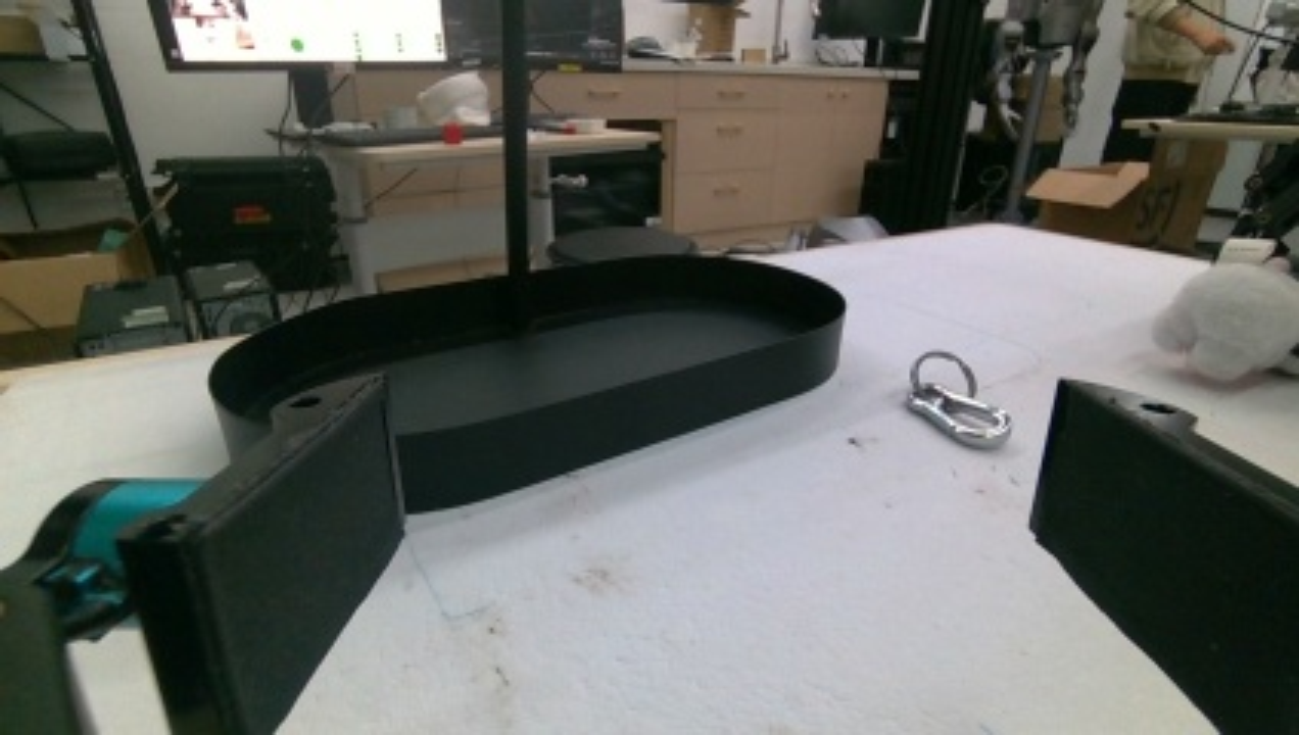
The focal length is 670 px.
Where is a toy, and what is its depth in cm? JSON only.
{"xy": [1230, 320], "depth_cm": 30.2}
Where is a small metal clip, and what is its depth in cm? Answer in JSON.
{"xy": [945, 405], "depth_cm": 28.9}
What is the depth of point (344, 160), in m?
1.333
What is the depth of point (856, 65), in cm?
331.9
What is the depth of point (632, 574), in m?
0.195
